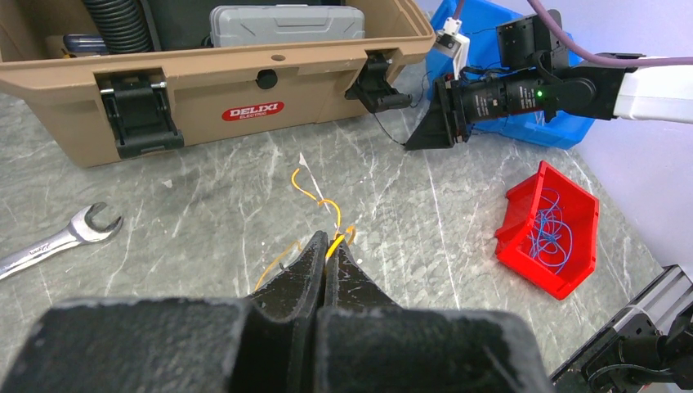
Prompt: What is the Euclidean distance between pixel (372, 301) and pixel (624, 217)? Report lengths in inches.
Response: approx 35.1 inches

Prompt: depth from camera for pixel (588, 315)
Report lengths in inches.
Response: About 22.3 inches from the camera.

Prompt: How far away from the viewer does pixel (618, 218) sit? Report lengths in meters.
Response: Roughly 0.705 meters.

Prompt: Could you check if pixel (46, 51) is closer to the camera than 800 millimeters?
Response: yes

